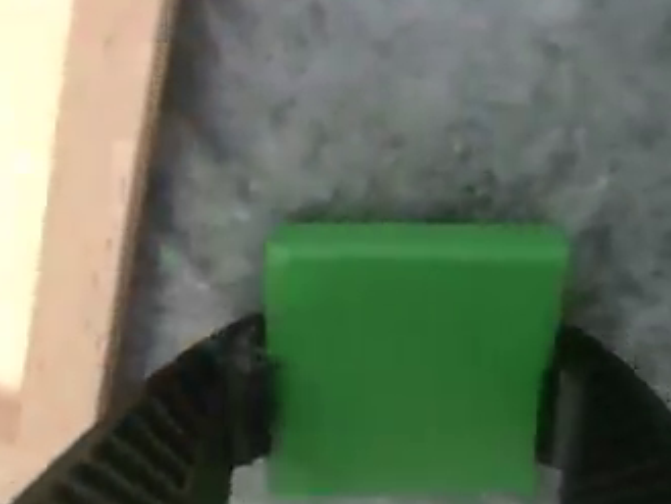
Please estimate how far the green square @ <415, 360> lies from the point at <174, 482>. I need it in cm. Format: JSON
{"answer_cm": 3}

How far is the green square @ <415, 360> from where the picture was taken in cm? Format: JSON
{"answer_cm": 11}

Judging from the image, how far is the point at <574, 101> from the point at <180, 86> in cm? Format: JSON
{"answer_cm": 5}

Determine the distance from the point at <245, 90> to the point at <186, 249>. I need it in cm. Format: JSON
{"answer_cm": 2}

What is the Euclidean distance between the point at <482, 209> and the point at <486, 472> in cm? Format: JSON
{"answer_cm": 3}

Camera-to-point at <180, 86> range in cm? Format: JSON
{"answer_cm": 11}

